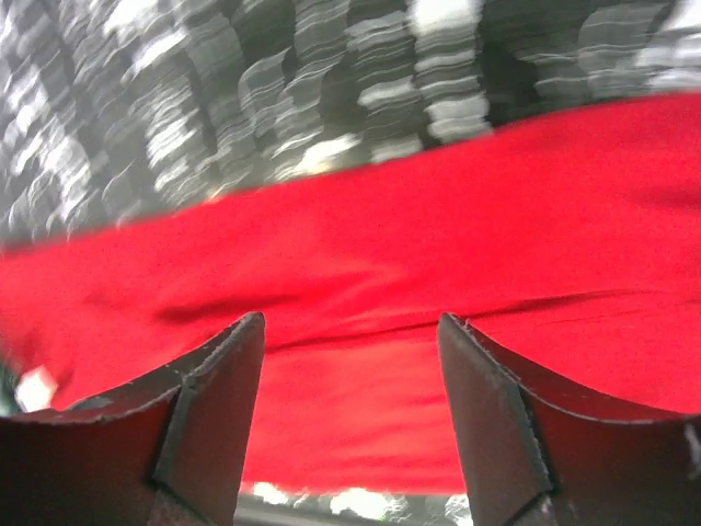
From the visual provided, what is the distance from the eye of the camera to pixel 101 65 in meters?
0.286

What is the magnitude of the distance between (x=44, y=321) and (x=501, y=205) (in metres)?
0.378

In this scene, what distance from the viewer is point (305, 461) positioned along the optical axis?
1.119 feet

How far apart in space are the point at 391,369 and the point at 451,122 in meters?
0.161

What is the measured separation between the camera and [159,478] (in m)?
0.069

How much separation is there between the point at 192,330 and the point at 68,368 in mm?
147

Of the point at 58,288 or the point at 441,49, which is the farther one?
the point at 58,288

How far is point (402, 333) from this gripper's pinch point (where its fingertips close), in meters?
0.137

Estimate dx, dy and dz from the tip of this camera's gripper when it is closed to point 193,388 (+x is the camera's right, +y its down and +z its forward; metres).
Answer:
(-0.030, 0.004, -0.065)

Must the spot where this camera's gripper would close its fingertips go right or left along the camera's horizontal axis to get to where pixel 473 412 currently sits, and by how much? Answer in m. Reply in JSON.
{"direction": "right", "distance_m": 0.031}

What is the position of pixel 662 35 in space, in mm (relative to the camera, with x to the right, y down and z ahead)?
(145, -109, 200)

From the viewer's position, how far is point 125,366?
343 millimetres

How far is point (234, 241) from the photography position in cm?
29.5

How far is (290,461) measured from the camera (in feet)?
1.135

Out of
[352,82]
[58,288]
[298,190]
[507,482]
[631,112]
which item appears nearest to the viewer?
[507,482]

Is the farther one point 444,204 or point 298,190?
point 298,190

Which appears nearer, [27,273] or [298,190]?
[298,190]

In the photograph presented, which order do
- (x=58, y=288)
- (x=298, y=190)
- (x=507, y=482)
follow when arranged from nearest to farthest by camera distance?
1. (x=507, y=482)
2. (x=298, y=190)
3. (x=58, y=288)

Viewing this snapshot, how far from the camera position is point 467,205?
0.246 meters

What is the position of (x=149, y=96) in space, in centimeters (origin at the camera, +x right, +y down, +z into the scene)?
(-13.7, -11.4, 28.3)

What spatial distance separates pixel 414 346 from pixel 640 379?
133 mm

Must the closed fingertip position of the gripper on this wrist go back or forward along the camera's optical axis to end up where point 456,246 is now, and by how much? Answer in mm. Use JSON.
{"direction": "forward", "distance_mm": 105}

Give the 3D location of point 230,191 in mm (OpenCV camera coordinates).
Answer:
(-83, -51, 287)

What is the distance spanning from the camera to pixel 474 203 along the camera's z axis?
0.244 metres

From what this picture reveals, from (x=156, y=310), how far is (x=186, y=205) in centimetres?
8.5

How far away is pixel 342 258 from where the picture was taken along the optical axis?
0.277m

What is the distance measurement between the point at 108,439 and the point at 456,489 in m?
0.304
